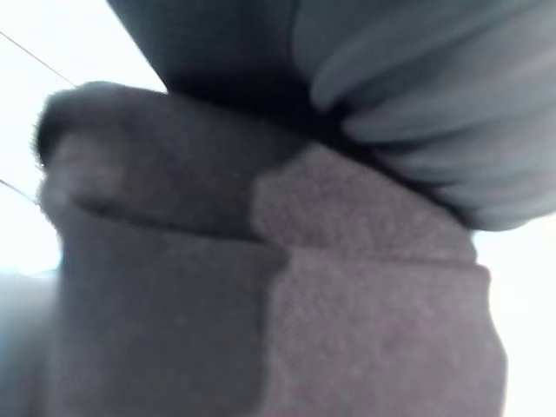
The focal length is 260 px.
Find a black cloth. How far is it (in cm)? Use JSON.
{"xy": [249, 274], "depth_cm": 5.5}
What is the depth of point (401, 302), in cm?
6.3
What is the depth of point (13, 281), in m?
0.06
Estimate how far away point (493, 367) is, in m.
0.07
